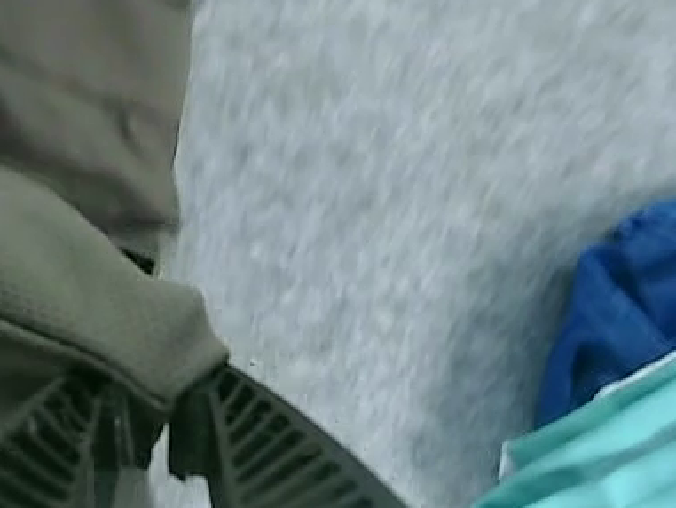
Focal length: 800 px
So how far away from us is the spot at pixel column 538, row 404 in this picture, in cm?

31.5 cm or so.

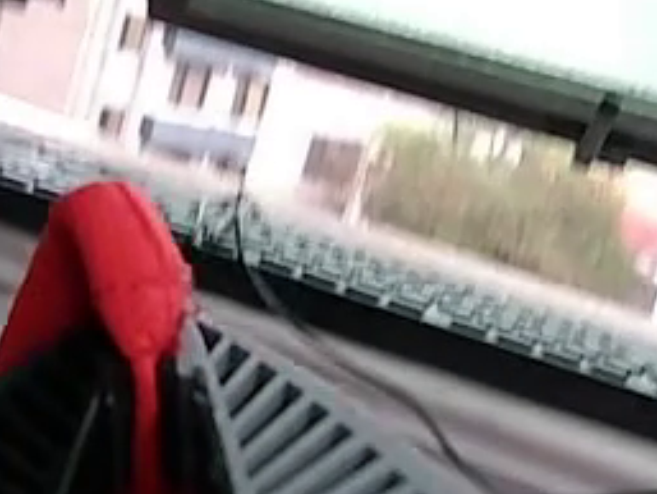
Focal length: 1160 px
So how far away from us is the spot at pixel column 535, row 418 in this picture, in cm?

46.9 cm or so.

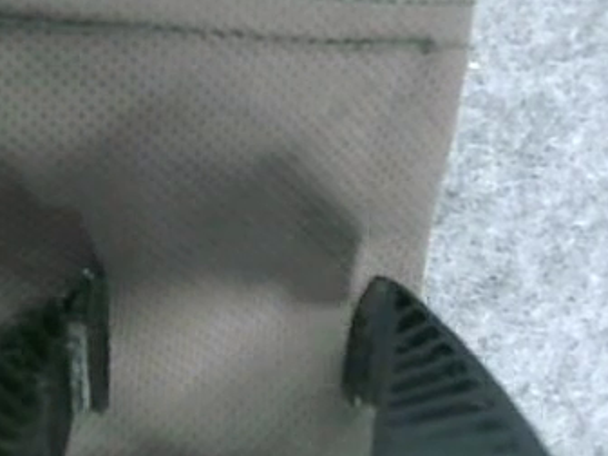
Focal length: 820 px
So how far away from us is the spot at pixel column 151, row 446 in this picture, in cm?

13.2 cm or so.

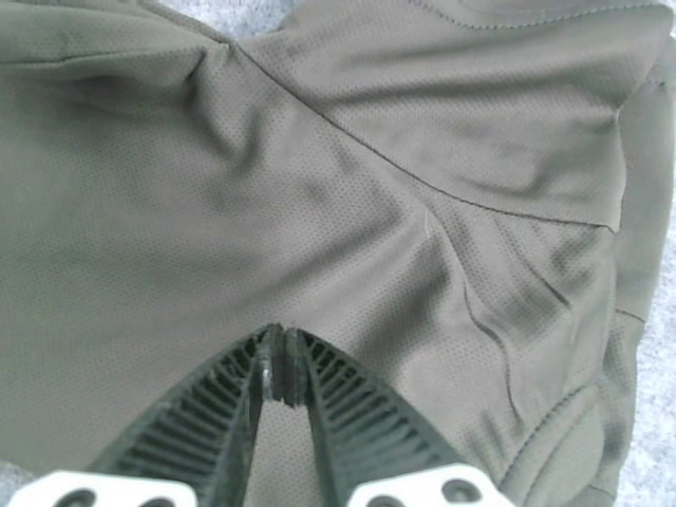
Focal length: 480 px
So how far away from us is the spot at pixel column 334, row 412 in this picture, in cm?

9.2 cm or so.

